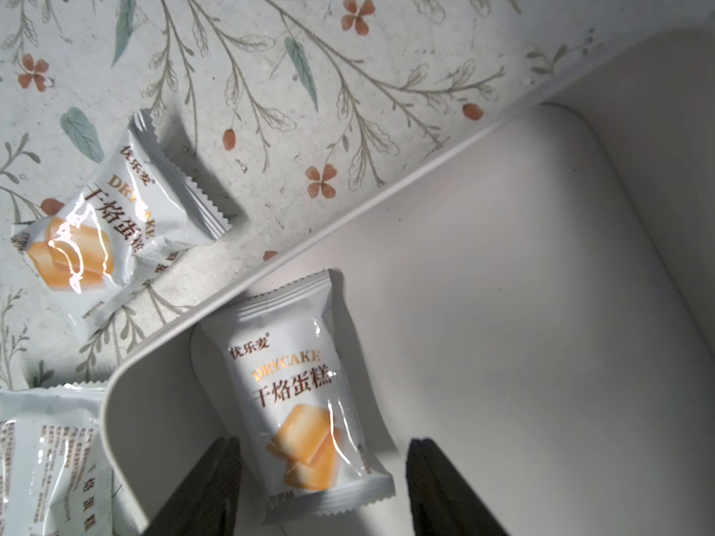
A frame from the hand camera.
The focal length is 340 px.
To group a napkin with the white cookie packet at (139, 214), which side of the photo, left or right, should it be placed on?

left

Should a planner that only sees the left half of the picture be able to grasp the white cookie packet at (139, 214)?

yes

